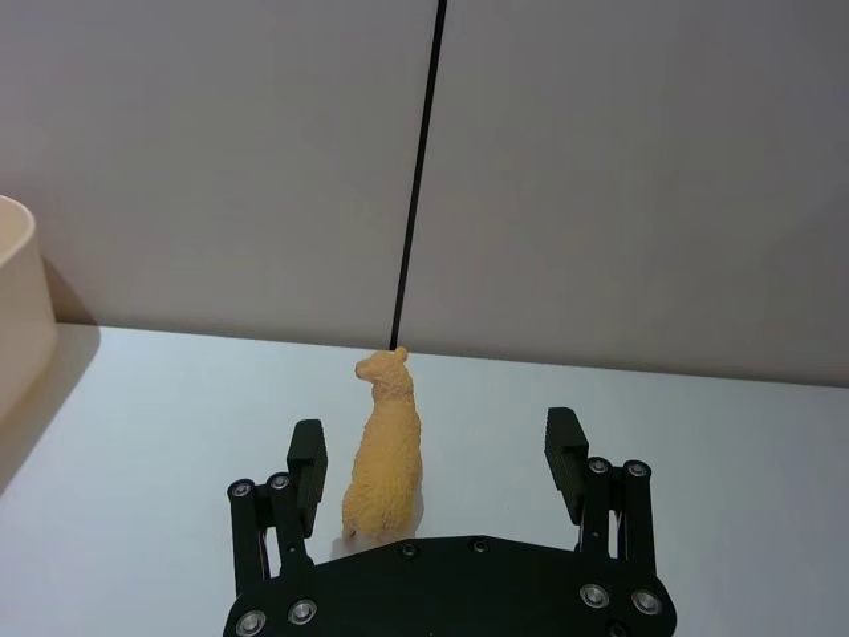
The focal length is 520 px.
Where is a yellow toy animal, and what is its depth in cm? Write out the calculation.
Location: (386, 458)
Edge pixels: (357, 449), (421, 449)
Size in pixels = 421 - 357 = 64 px
True size: about 2.6 cm
Distance from the camera = focal length * true size / size in pixels = 520 * 2.6 / 64 = 21.1 cm
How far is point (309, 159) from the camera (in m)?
0.266
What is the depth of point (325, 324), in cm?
33.4
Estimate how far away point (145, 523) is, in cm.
22.2
